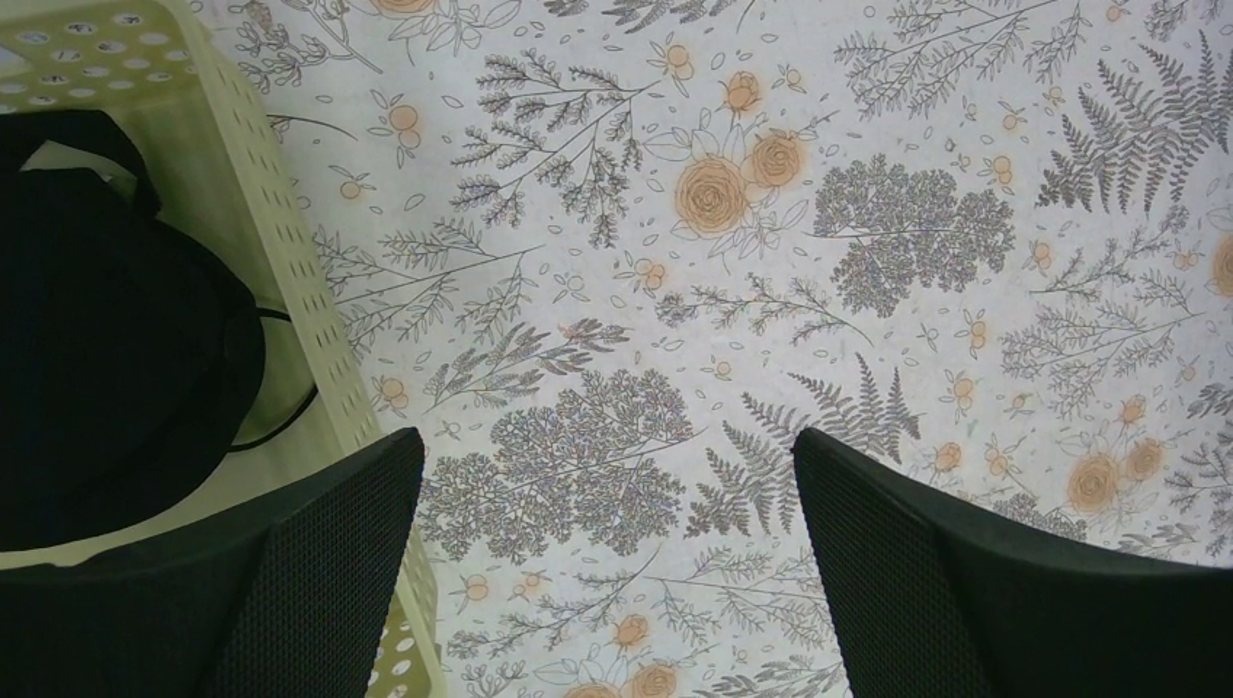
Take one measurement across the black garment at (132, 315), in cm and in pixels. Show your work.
Physical size ≈ 15.9 cm
Edges: (132, 146), (132, 524)
Size in pixels = 524 - 146 = 378 px
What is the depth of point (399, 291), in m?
0.306
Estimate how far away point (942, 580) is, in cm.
8.4
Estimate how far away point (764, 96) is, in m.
0.326
